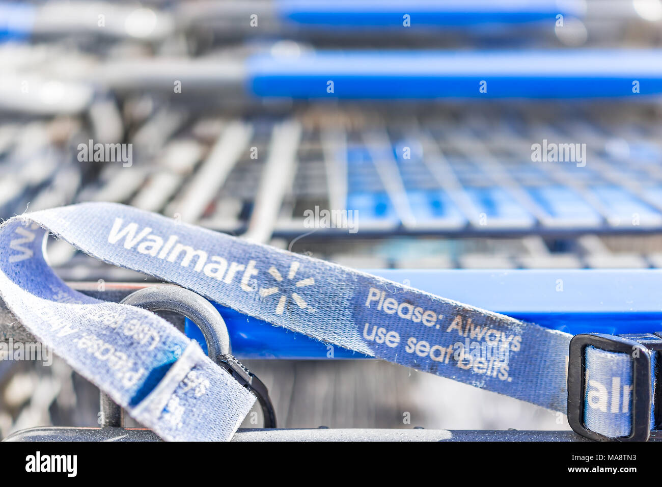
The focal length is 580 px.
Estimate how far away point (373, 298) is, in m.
0.209
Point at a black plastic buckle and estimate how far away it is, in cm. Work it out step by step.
Position in the image: (250, 386)
Opposite edges: (225, 354), (275, 427)
Size in the image = √((275 - 225)² + (427 - 354)²) = 88 px
Real size ≈ 3.1 cm
Distance = focal length × real size / size in the image = 580 × 3.1 / 88 = 20.4 cm
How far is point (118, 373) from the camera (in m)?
0.185
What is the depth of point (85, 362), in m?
0.187
